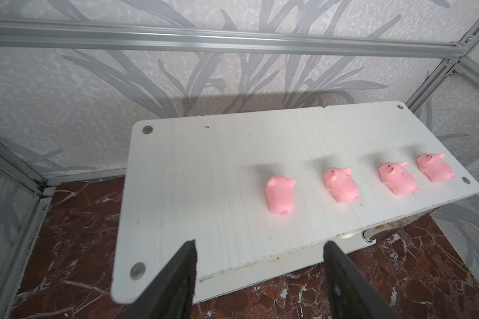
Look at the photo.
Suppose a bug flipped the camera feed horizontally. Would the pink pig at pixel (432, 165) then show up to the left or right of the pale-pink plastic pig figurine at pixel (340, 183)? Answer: Left
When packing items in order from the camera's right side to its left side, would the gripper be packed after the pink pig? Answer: Yes
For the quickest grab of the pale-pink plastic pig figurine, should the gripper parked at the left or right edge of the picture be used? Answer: Right
